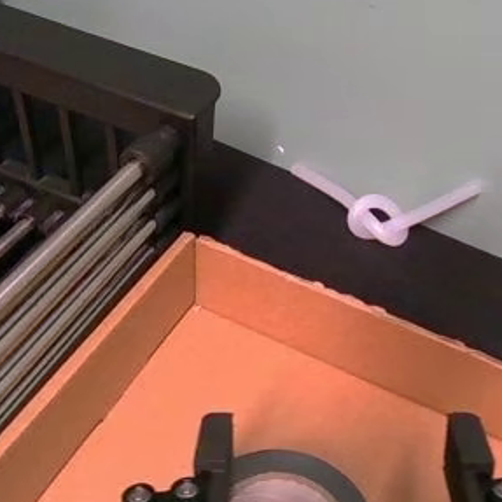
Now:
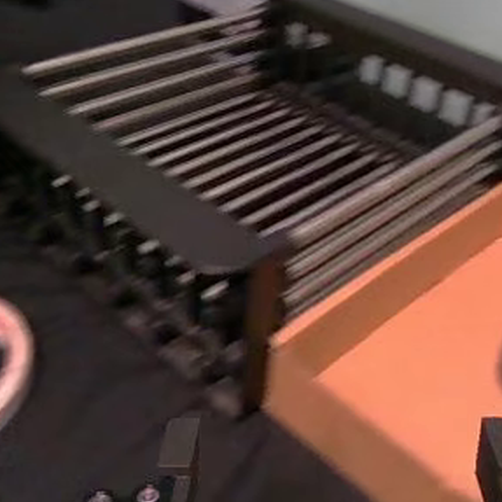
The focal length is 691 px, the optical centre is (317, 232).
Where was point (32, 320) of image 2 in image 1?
out of view
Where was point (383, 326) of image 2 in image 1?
out of view
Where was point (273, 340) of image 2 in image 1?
out of view
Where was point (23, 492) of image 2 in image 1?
out of view
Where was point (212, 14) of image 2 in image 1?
out of view
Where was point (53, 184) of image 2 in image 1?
out of view
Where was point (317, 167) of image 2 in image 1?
out of view
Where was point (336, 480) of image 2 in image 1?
out of view
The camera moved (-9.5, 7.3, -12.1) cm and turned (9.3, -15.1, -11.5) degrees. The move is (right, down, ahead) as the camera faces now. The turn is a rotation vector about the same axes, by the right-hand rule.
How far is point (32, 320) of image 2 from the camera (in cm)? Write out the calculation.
In image 1: out of view, so can't triangulate
Depth by eye ≈ 32.0 cm
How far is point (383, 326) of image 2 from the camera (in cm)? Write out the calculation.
In image 1: out of view, so can't triangulate
Depth by eye ≈ 34.2 cm
